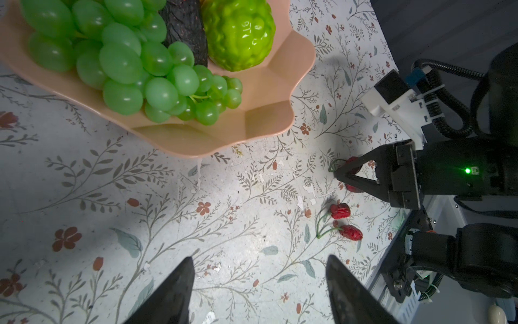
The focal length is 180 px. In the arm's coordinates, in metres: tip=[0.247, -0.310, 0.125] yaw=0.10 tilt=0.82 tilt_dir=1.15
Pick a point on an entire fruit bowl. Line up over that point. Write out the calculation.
Entire fruit bowl: pixel (263, 117)
Where the gripper would land: (207, 236)
Offset right in the picture ≈ 0.038 m
Offset up in the picture ≈ 0.112 m
Picture right, in the arm's axes = (cos(yaw), sin(yaw)) = (cos(0.10), sin(0.10)) = (0.995, 0.100)
Picture up, in the arm's axes = (-sin(yaw), cos(yaw)) = (-0.100, 0.995)
Move = offset right · picture right + offset up · picture up = 0.038 · (0.995, 0.100) + 0.112 · (-0.100, 0.995) = (0.027, 0.115) m
Target = tip + move = (0.247, -0.310) + (0.027, 0.115) = (0.274, -0.195) m
Length of the move = √(0.027² + 0.115²) = 0.118 m
Lined up already (within 0.02 m)? 0.118 ≥ 0.02, so no
